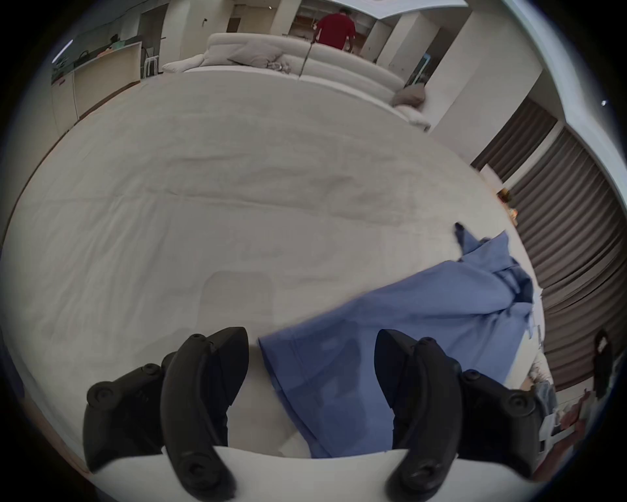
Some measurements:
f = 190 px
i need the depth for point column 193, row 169 16 centimetres
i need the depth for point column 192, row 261 12 centimetres
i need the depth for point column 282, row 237 15 centimetres
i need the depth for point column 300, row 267 14 centimetres
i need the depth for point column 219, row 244 13 centimetres
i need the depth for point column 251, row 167 18 centimetres
